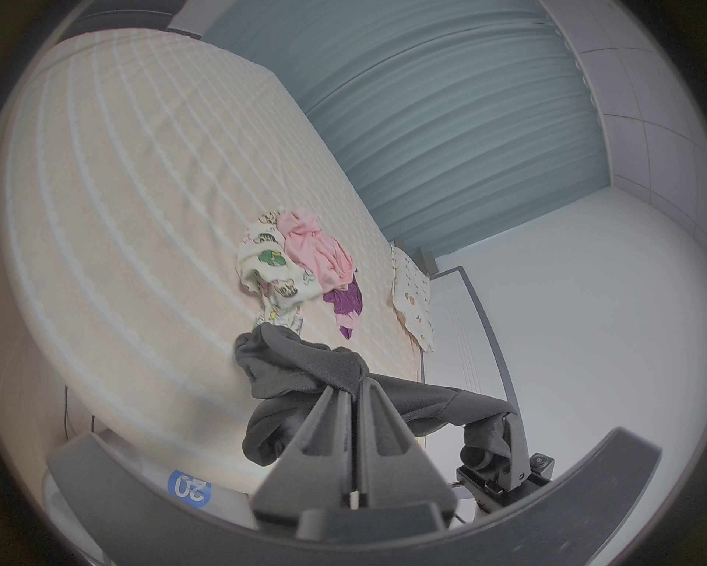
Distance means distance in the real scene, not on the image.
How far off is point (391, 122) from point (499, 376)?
1.771 m

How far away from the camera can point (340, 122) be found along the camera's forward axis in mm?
1223

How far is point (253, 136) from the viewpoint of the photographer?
0.475 m

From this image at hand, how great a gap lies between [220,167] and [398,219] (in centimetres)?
153.3

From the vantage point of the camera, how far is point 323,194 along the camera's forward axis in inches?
30.07

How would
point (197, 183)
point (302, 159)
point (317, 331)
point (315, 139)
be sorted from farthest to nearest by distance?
1. point (315, 139)
2. point (302, 159)
3. point (317, 331)
4. point (197, 183)

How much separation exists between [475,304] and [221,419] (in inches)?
53.09

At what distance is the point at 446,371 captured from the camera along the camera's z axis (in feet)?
2.954

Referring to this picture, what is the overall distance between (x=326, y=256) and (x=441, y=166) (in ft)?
4.780

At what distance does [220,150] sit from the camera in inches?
13.79

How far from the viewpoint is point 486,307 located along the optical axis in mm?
1066

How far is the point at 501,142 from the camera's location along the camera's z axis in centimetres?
105.5

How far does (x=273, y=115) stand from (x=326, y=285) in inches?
31.73

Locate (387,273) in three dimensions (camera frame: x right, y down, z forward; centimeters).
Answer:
(20.9, -5.4, 111.5)

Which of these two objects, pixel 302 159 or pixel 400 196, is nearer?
pixel 302 159

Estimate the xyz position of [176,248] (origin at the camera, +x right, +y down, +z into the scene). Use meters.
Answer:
(-0.275, -0.053, 0.232)

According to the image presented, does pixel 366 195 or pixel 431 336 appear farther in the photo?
pixel 366 195

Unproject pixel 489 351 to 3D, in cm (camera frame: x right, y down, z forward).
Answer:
(72.5, 36.1, 84.2)

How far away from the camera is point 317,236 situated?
1.382 feet

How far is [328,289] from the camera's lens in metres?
0.434

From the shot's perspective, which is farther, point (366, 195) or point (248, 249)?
point (366, 195)

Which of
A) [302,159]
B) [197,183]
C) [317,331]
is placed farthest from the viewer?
[302,159]

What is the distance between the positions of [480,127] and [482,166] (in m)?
0.317
